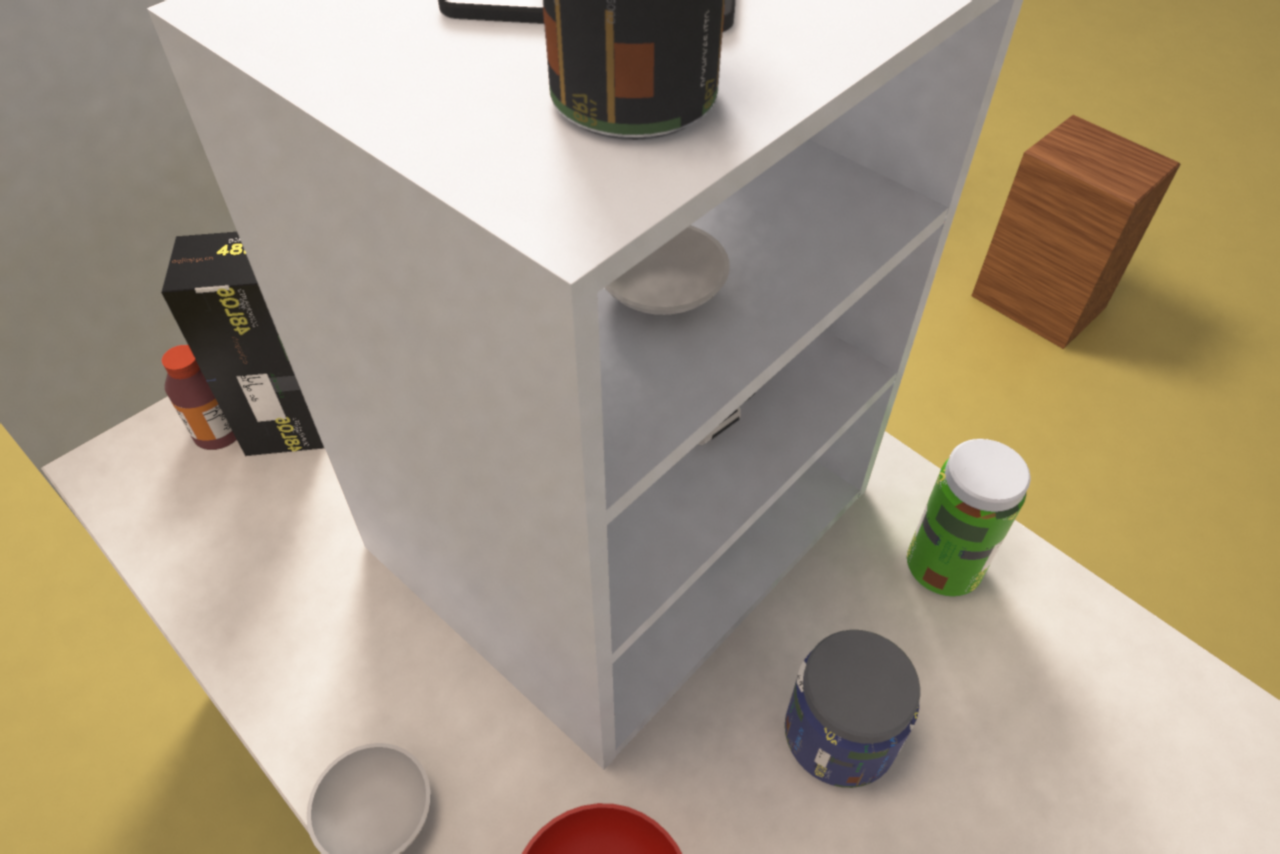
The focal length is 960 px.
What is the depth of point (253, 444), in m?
0.903
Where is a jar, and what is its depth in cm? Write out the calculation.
Location: (852, 708)
Edge pixels: (816, 777), (885, 638)
Span in the image = sqrt((885 - 816)^2 + (777 - 638)^2) = 155 px
Physical span ≈ 11.6 cm
Depth = focal length * physical span / span in the image = 960 * 11.6 / 155 = 71.8 cm
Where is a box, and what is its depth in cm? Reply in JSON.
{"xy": [237, 344], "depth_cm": 80.4}
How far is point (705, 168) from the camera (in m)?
0.392
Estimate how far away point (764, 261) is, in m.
0.596
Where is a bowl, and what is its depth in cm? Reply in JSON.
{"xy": [675, 275], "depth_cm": 58.2}
